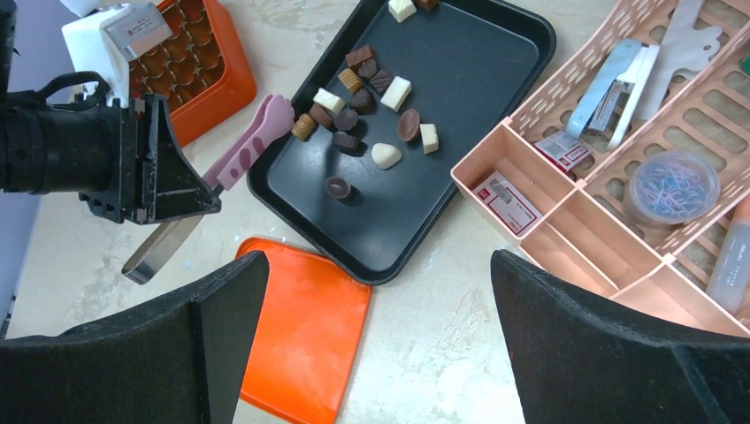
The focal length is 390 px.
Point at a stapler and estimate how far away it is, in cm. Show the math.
Pixel: (621, 79)
Edges: (594, 133), (634, 40)
Apparent span = √((634 − 594)² + (133 − 40)²) = 101 px
Actual span ≈ 9.7 cm
Depth = focal length × actual span / apparent span = 390 × 9.7 / 101 = 37.5 cm
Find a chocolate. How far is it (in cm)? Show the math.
Pixel: (409, 117)
Edges: (408, 109), (408, 141)
Apparent span = 141 − 109 = 32 px
Actual span ≈ 3.5 cm
Depth = focal length × actual span / apparent span = 390 × 3.5 / 32 = 42.7 cm
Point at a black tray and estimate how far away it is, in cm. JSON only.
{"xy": [470, 49], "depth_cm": 44.5}
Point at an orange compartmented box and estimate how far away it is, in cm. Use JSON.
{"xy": [194, 70], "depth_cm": 52.1}
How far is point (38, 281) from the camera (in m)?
0.609
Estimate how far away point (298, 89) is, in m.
0.479
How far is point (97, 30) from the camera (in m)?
0.249
